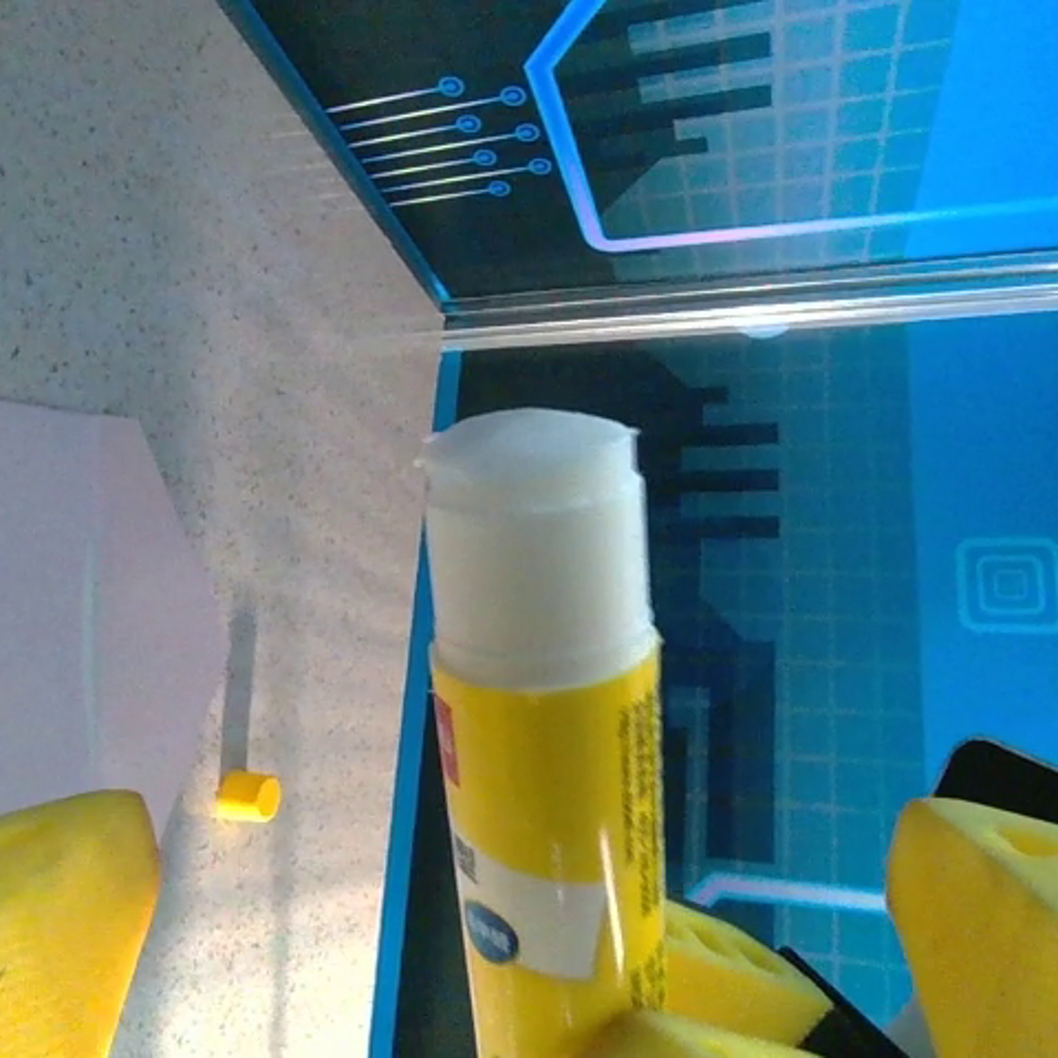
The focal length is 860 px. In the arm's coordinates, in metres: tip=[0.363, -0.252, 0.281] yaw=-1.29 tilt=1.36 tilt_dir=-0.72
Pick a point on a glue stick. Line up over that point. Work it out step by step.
Glue stick: pixel (541, 752)
Going straight down, the gripper lands at: (518, 843)
Offset right in the image ≈ -0.008 m, after correcting for the viewing angle (in raw pixels, the point is right of the landing spot)
Offset up in the image ≈ 0.012 m
Image right, in the arm's axes = (cos(yaw), sin(yaw)) = (cos(-1.29), sin(-1.29)) = (0.277, -0.961)
Image up, in the arm's axes = (-sin(yaw), cos(yaw)) = (0.961, 0.277)
Move = offset right * image right + offset up * image up = -0.008 * (0.277, -0.961) + 0.012 * (0.961, 0.277) = (0.009, 0.011) m
New position = tip + move = (0.363, -0.252) + (0.009, 0.011) = (0.372, -0.241) m
Distance to move = sqrt(0.009^2 + 0.011^2) = 0.014 m
Lined up before moving (within 0.02 m)? 0.014 < 0.02, so yes
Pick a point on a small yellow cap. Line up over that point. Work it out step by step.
Small yellow cap: pixel (247, 796)
Going straight down, the gripper lands at: (518, 843)
Offset right in the image ≈ 0.333 m, after correcting for the viewing angle (in raw pixels, the point is left of the landing spot)
Offset up in the image ≈ -0.084 m, after correcting for the viewing angle (in raw pixels, the point is above the landing spot)
Image right, in the arm's axes = (cos(yaw), sin(yaw)) = (cos(-1.29), sin(-1.29)) = (0.277, -0.961)
Image up, in the arm's axes = (-sin(yaw), cos(yaw)) = (0.961, 0.277)
Move = offset right * image right + offset up * image up = 0.333 * (0.277, -0.961) + (-0.084) * (0.961, 0.277) = (0.012, -0.343) m
New position = tip + move = (0.363, -0.252) + (0.012, -0.343) = (0.375, -0.595) m
Distance to move = sqrt(0.012^2 + (-0.343)^2) = 0.343 m
Lined up before moving (within 0.02 m)? 0.343 >= 0.02, so no
